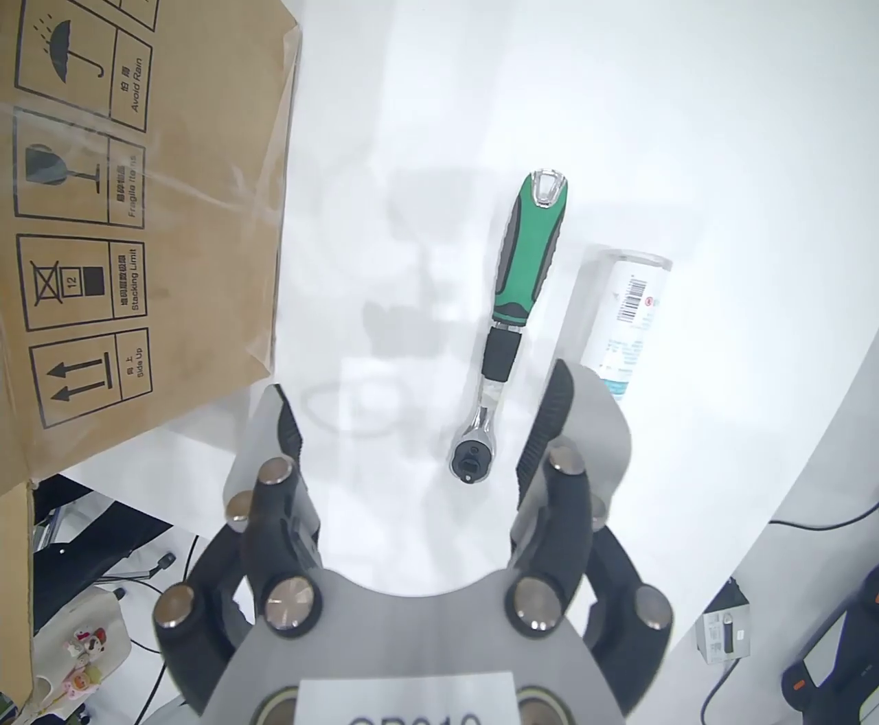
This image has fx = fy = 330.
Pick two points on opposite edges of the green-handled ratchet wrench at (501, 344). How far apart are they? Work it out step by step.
Actual size ≈ 20.6 cm
Edge pixels: (464, 481), (549, 169)
Apparent size = √((549 - 464)² + (481 - 169)²) = 323 px
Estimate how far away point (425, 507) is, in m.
0.278
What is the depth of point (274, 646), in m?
0.052
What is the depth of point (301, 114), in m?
0.212
